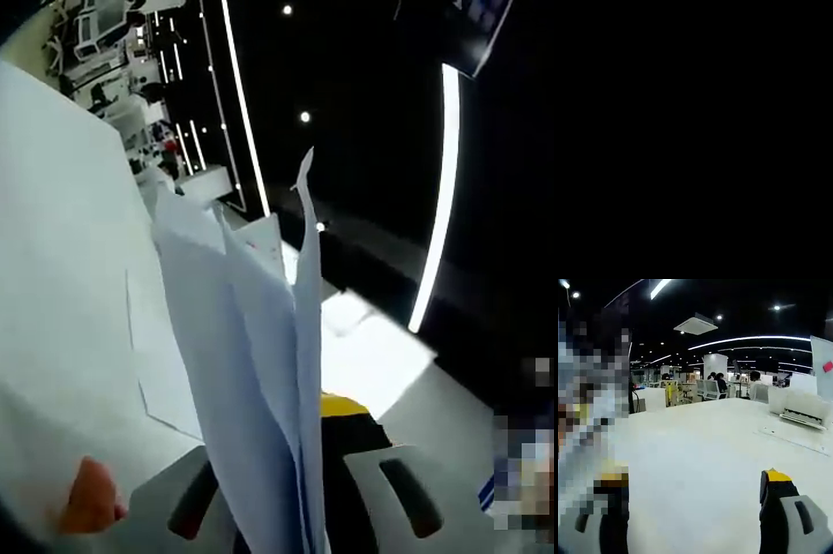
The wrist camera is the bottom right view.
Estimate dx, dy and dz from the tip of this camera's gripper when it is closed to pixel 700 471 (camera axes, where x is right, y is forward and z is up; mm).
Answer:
(-1, 64, -37)

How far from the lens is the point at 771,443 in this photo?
0.271 m

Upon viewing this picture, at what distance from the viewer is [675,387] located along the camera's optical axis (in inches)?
103.75

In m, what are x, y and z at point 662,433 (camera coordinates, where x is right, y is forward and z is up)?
(-0.093, 0.330, -0.048)

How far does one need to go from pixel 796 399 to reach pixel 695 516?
2.056ft

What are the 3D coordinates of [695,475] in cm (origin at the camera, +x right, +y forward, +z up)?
(0.0, 18.0, -9.7)

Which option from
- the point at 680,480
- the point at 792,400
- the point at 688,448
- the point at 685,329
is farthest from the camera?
the point at 685,329

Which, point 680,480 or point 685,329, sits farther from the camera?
point 685,329

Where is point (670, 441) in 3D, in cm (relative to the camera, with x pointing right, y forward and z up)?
(-6.2, 28.6, -6.2)

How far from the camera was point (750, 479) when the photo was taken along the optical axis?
0.164 metres

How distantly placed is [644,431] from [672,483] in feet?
0.735

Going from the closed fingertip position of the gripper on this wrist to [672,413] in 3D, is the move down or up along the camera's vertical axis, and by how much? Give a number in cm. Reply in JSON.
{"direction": "up", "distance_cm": 6.8}

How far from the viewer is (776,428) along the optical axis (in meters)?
0.361

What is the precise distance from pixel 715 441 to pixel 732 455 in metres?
0.066

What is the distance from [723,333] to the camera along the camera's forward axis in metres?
3.501

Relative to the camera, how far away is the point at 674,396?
2.637 m

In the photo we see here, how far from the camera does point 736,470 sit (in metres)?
0.188

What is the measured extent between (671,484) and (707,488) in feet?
0.180

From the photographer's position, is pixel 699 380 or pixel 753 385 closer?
pixel 753 385

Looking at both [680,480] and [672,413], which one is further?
[672,413]

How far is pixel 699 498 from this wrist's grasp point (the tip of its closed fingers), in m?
0.055

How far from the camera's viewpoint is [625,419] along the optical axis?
443mm

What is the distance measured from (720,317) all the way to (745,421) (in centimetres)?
342.0

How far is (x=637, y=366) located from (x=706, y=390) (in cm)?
337.7

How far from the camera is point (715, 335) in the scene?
364.9 centimetres

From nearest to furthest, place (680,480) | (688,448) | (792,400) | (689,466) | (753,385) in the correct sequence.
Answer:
(680,480)
(689,466)
(688,448)
(792,400)
(753,385)

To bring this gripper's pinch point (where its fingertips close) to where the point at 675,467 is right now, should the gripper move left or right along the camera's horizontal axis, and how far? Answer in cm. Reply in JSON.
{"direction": "left", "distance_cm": 4.5}
